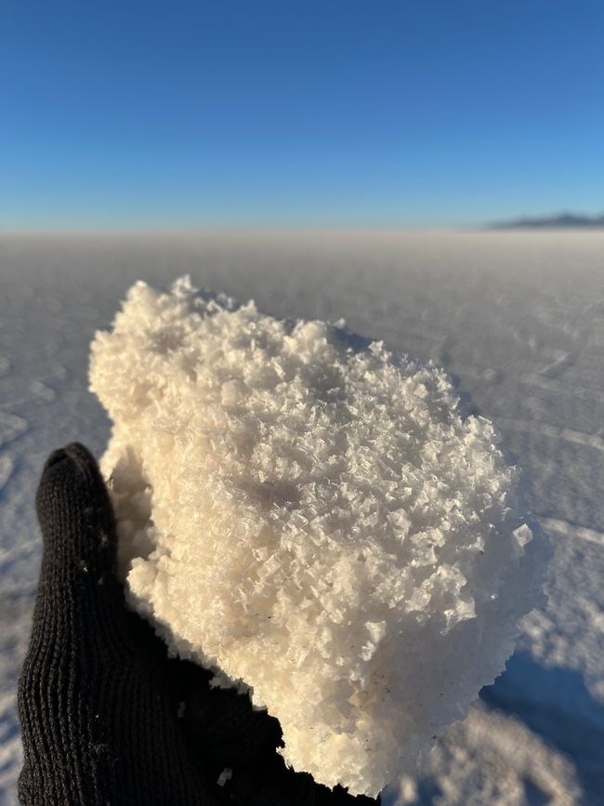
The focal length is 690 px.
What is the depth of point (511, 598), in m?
0.167
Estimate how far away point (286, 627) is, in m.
0.159
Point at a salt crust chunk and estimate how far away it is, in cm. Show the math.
Pixel: (313, 522)
Edges: (131, 288), (462, 716)
Size in the image = √((462 − 131)² + (716 − 288)²) = 541 px
Actual size ≈ 13.5 cm
Distance = focal length × actual size ÷ size in the image = 690 × 13.5 ÷ 541 = 17.2 cm
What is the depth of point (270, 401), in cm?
19.8
